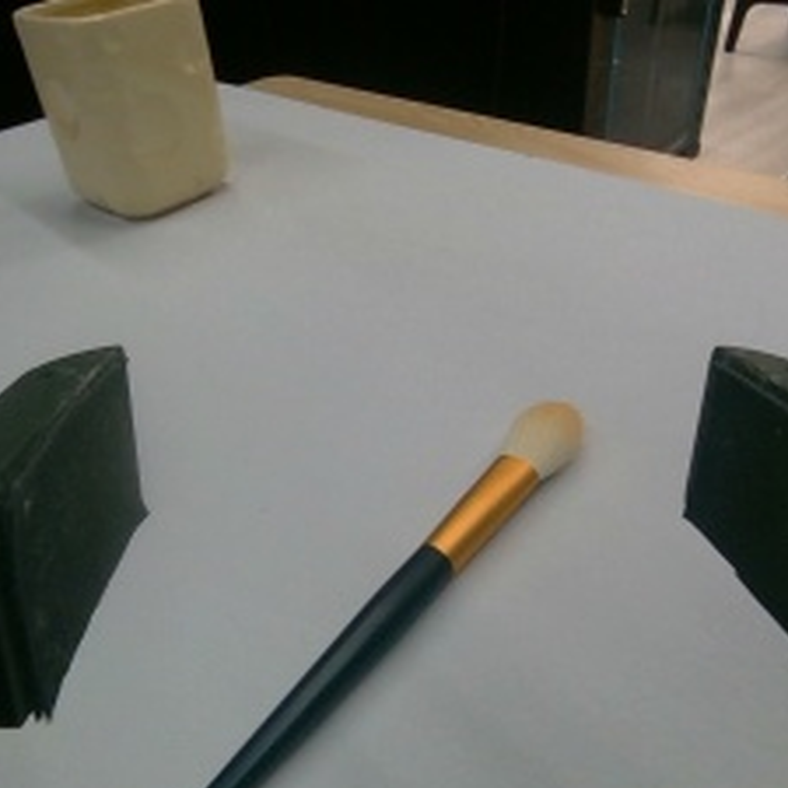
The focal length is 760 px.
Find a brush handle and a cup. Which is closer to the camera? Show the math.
Brush handle: at (386, 614), depth ≈ 19.8 cm
Cup: at (113, 50), depth ≈ 39.1 cm
Compare the depths: 19.8 < 39.1
Answer: brush handle
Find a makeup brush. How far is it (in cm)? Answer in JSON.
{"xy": [541, 443], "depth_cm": 24.1}
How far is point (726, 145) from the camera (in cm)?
234.5
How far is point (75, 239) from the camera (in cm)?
43.8
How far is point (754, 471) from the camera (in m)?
0.091
